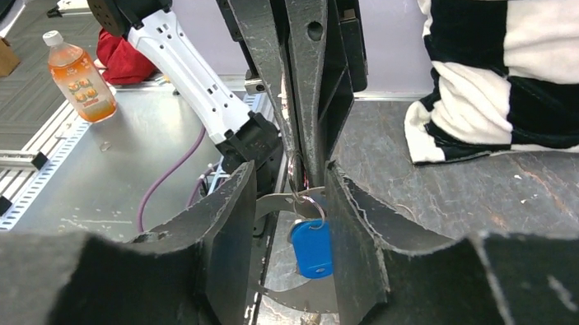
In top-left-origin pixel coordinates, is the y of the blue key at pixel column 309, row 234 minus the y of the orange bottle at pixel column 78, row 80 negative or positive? positive
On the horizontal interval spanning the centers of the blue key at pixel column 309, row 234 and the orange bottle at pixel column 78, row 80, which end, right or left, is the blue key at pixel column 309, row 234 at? right
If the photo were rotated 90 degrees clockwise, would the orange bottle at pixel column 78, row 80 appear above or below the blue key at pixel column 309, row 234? above
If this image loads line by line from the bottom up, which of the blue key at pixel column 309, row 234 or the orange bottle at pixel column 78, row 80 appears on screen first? the blue key
